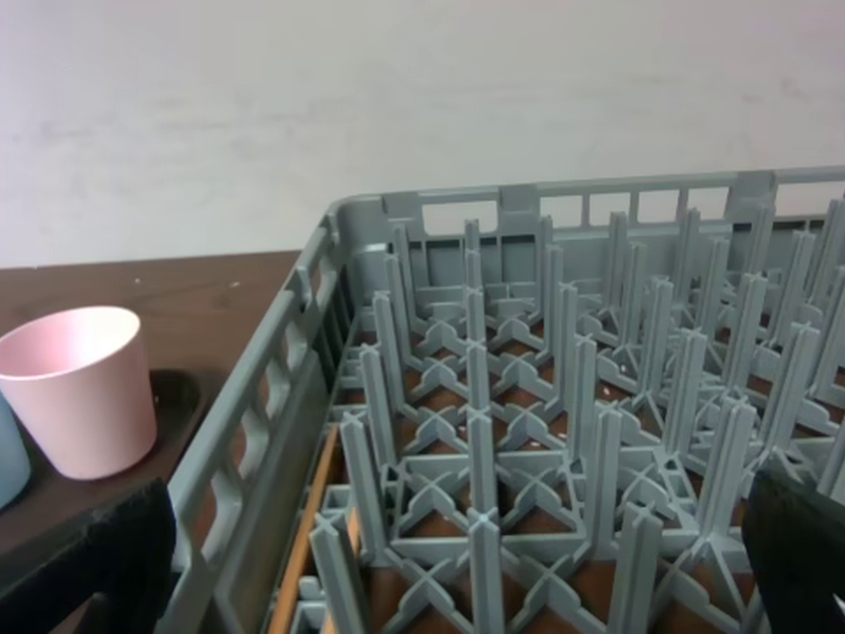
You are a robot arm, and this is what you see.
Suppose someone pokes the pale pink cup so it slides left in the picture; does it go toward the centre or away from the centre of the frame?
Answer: Away from the centre
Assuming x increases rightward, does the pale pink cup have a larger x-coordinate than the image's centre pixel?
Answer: No
